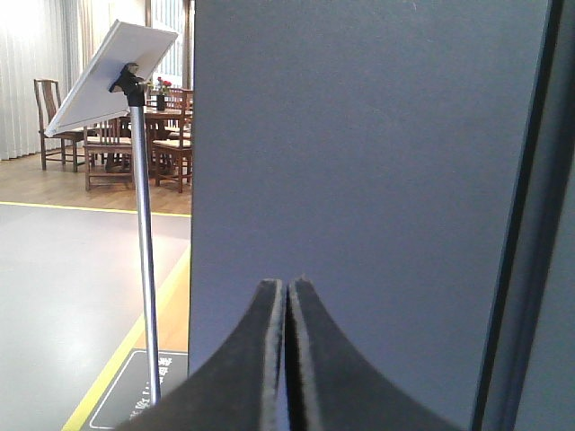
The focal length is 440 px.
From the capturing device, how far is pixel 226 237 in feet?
1.796

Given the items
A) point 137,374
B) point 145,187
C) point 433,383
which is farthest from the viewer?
point 137,374

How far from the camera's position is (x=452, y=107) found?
51.0cm

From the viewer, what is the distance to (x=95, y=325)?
1927mm

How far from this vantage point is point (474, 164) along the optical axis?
0.527 meters

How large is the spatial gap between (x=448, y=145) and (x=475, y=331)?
250 mm

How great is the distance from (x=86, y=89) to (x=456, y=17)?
54.1cm

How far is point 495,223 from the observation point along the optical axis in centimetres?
54.5

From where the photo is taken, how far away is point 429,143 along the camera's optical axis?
0.524 meters

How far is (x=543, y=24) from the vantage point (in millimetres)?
479

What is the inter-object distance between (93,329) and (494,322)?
69.51 inches

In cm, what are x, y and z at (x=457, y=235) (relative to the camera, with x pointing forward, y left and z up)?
(55.2, -20.4, -4.5)

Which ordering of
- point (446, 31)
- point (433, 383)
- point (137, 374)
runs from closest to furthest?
point (446, 31)
point (433, 383)
point (137, 374)

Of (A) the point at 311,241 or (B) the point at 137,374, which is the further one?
(B) the point at 137,374

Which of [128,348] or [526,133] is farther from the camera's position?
[128,348]

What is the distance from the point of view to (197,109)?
0.505 metres

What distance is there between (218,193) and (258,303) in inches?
17.40

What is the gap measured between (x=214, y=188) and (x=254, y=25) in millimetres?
189

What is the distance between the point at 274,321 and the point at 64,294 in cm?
243.6

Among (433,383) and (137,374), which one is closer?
(433,383)

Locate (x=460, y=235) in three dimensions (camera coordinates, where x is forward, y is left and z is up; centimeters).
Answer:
(55.2, -20.7, -4.5)

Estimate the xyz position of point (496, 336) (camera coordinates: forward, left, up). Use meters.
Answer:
(0.587, -0.266, -0.180)

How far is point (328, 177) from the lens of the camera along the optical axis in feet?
1.752
